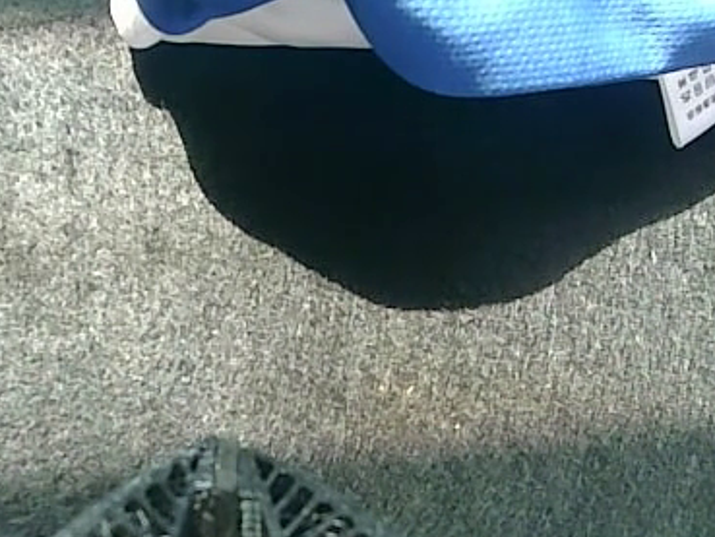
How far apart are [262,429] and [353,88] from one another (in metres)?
0.07

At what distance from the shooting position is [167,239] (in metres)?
0.17

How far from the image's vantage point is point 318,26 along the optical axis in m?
0.17

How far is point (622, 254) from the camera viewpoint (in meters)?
0.20

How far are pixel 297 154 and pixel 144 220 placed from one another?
35mm

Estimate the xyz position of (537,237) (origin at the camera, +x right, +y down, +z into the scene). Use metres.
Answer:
(0.038, -0.006, 0.191)

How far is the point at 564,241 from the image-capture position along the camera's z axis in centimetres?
19.2

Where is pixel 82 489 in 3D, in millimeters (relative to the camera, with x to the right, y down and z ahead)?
(-48, 39, 148)

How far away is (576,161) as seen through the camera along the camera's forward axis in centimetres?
20.0

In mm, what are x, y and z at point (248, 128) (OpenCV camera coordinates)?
(-22, -28, 179)

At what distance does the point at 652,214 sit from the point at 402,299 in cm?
6.3

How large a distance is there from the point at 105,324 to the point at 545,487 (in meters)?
0.09

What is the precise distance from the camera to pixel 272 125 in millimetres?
181

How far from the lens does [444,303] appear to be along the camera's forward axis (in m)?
0.18

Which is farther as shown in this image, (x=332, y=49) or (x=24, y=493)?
(x=332, y=49)

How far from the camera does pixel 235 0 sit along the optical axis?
136mm

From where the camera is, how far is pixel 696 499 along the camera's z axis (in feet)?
0.60

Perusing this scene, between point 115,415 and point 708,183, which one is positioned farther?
point 708,183

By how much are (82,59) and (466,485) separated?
112mm

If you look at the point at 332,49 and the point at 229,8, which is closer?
the point at 229,8

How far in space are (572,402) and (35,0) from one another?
13.4 cm
